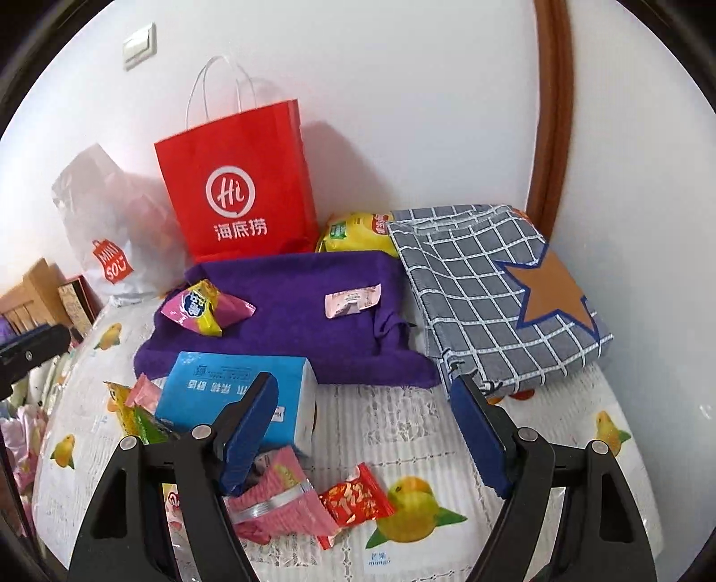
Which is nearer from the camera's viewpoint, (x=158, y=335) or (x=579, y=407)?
(x=579, y=407)

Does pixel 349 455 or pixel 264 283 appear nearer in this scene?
pixel 349 455

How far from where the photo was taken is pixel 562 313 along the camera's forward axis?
0.300 m

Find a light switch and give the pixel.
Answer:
(140, 46)

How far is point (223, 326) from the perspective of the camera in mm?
340

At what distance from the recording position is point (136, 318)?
38.2 cm

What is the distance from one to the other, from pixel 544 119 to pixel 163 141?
67.3cm

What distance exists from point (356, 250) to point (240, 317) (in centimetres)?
20.4

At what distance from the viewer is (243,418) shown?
7.6 centimetres

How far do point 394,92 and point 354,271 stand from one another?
32.3 centimetres

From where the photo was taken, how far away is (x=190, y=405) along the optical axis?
206 millimetres

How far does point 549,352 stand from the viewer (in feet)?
0.898

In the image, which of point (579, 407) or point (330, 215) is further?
point (330, 215)

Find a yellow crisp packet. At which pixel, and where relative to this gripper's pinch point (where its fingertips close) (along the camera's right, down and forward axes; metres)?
(358, 233), offset (-0.008, -0.153, 0.315)

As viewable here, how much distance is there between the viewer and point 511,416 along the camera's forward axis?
242mm

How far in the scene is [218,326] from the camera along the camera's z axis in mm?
321

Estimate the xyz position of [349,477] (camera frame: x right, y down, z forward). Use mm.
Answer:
(-12, 154, 213)

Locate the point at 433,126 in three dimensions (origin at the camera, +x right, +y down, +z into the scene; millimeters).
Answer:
(126, -320, 411)

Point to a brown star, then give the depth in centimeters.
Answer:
(548, 289), 33.2 centimeters

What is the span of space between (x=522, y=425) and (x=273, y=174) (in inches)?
17.06
